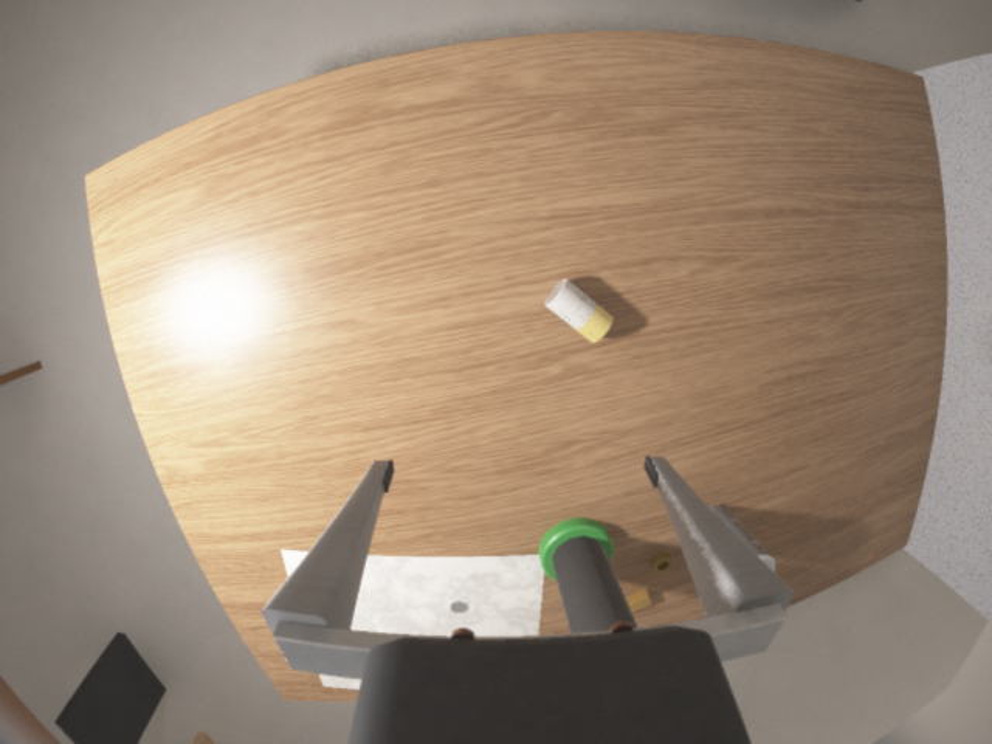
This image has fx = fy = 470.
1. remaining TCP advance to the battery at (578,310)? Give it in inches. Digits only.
10.8
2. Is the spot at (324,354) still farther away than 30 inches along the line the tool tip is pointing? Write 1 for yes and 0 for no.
0
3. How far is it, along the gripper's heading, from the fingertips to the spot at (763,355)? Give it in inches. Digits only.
12.3
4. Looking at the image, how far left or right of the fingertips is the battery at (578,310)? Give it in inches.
2.8 to the right
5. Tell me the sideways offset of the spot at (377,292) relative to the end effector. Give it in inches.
4.9 to the left
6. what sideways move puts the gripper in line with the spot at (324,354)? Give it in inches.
7.3 to the left
